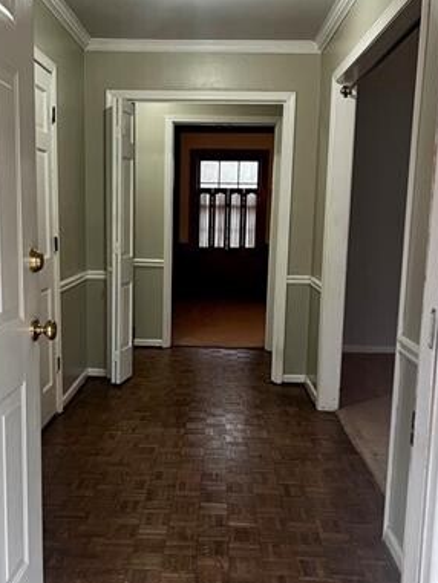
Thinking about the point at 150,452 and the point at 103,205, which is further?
the point at 103,205

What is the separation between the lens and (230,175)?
1017cm

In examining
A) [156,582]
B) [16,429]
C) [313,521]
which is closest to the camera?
[16,429]

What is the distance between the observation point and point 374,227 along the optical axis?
5.74m

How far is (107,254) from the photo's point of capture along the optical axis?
14.6 ft

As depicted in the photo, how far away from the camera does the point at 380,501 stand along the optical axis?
107 inches

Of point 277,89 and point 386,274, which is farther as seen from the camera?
point 386,274

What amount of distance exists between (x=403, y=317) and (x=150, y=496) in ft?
4.28

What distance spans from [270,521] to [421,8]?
79.0 inches

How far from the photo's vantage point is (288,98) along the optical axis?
14.6 ft

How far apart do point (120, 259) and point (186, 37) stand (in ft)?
5.15

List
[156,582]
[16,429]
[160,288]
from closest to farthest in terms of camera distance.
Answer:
[16,429], [156,582], [160,288]

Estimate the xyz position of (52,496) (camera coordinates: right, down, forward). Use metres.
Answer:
(-0.73, 0.90, 2.62)

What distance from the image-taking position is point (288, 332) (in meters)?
4.64

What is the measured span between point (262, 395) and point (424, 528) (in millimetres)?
3318

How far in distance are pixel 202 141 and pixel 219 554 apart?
8.31m

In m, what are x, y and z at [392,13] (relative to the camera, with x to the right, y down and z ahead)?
(0.68, -1.10, 2.58)

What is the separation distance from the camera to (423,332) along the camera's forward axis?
108cm

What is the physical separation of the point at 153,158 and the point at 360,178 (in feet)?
6.10

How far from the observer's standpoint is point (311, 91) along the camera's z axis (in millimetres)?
4443

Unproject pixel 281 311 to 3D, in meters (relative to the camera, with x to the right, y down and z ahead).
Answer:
(0.45, 0.15, 4.61)

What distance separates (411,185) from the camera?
2355mm
